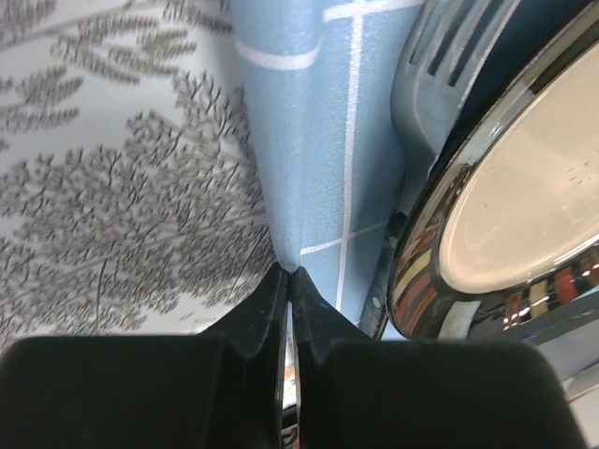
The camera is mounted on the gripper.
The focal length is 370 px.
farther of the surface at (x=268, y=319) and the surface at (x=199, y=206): The surface at (x=199, y=206).
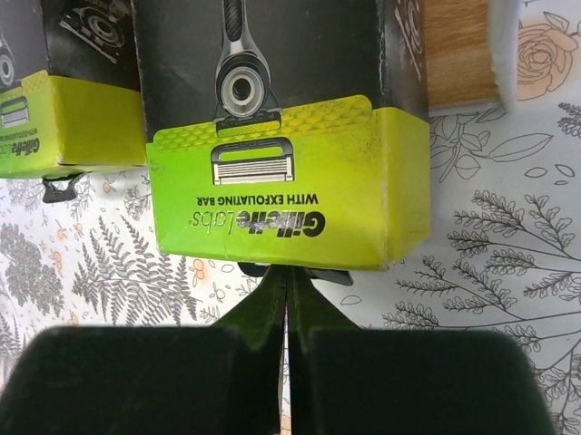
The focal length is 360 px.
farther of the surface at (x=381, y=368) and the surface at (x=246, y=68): The surface at (x=246, y=68).
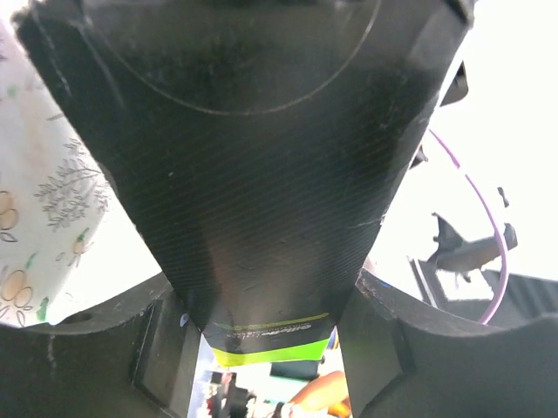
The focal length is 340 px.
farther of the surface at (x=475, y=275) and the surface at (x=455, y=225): The surface at (x=475, y=275).
